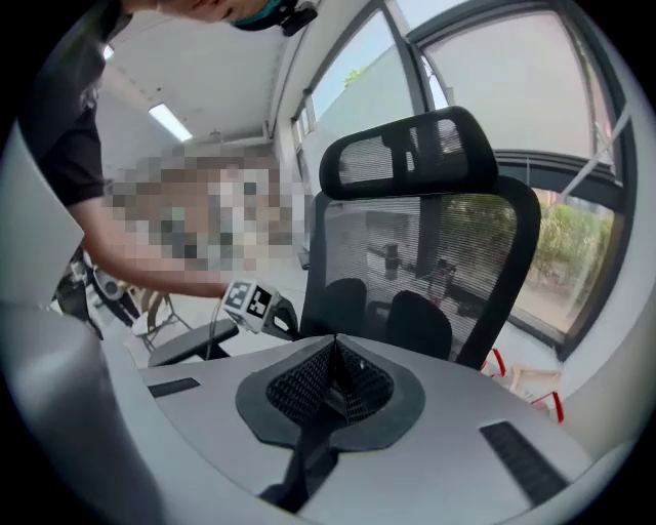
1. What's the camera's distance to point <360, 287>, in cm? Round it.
About 35 centimeters.
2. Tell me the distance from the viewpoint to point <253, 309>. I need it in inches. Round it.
About 10 inches.
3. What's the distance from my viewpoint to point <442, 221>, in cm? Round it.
About 24 centimeters.
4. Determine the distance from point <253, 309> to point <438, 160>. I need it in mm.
About 424 millimeters.
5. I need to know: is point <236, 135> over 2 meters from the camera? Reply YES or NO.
YES.
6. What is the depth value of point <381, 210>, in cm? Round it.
About 32 centimeters.
